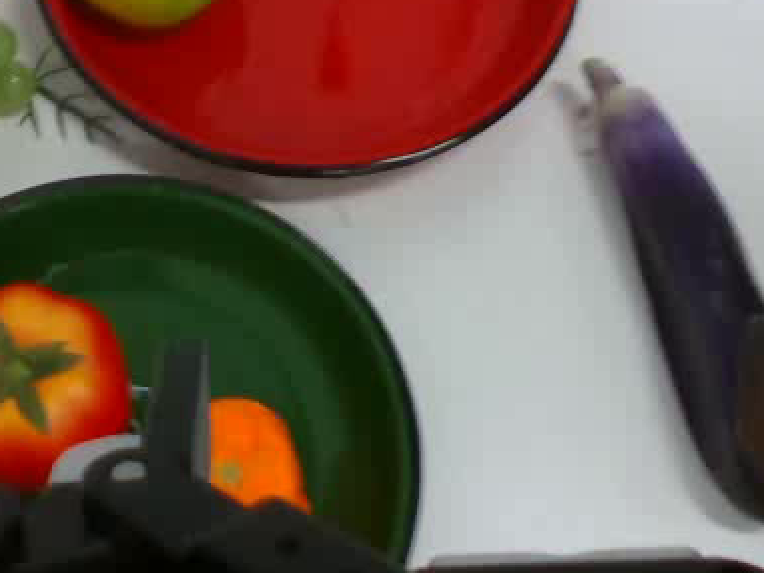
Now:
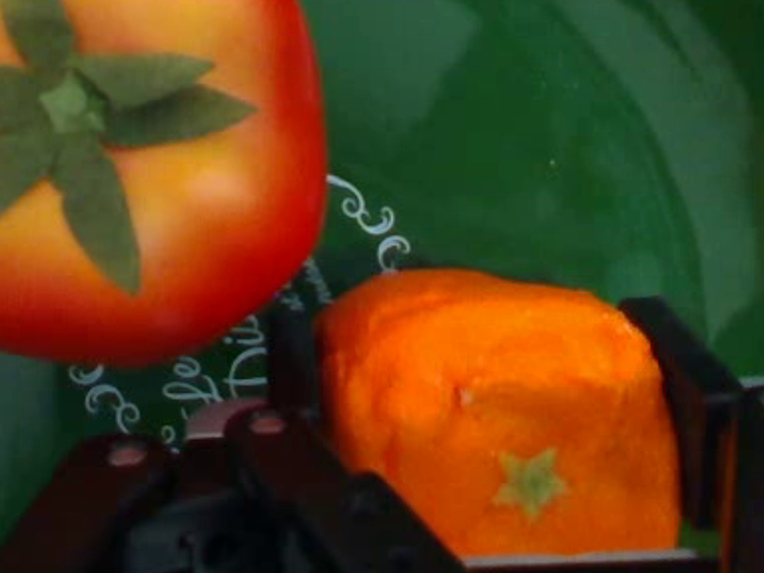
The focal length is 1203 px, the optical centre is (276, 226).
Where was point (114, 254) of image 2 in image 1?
[41, 419]
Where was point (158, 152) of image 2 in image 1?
[52, 378]
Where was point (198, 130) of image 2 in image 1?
[66, 368]
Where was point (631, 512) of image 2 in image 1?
[259, 478]
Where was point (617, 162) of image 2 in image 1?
[267, 363]
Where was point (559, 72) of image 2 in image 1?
[234, 330]
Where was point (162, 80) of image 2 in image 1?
[51, 352]
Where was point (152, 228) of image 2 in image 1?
[54, 406]
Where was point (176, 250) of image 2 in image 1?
[65, 413]
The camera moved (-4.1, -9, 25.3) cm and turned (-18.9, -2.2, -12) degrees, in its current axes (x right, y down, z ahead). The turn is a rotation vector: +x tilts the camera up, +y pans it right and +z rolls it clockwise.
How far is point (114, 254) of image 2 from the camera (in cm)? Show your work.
Same point in image 1: (41, 419)
Lens distortion: small
Without the rotation = (41, 419) rotated by (18.9, 2.2, 12) degrees = (94, -27)
Shift in y = -27 - 254 = -281 px
Pixels from centre = -27 - 226 = -253 px
Depth = (focal length * move down - pixels from centre * move ahead) / shift = (1203 * (-9) - (-253) * 25.3) / (-281) = (-10827 - (-6400.9)) / (-281) = -4426.1 / (-281) = 15.8 cm
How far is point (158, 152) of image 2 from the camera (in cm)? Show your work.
Same point in image 1: (52, 378)
Lens distortion: small
Without the rotation = (52, 378) rotated by (18.9, 2.2, 12) degrees = (111, -66)
Shift in y = -66 - 152 = -218 px
Pixels from centre = -66 - 226 = -292 px
Depth = (focal length * move down - pixels from centre * move ahead) / shift = (1203 * (-9) - (-292) * 25.3) / (-218) = (-10827 - (-7387.6)) / (-218) = -3439.4 / (-218) = 15.8 cm
